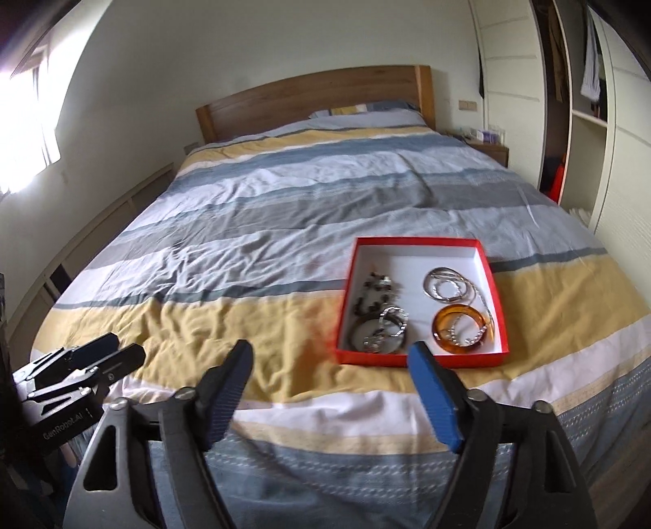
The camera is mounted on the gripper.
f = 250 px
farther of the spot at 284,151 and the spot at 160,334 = The spot at 284,151.
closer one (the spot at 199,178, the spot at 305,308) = The spot at 305,308.
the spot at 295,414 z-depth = 22.9 centimeters.
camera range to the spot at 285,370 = 27.9 centimeters.
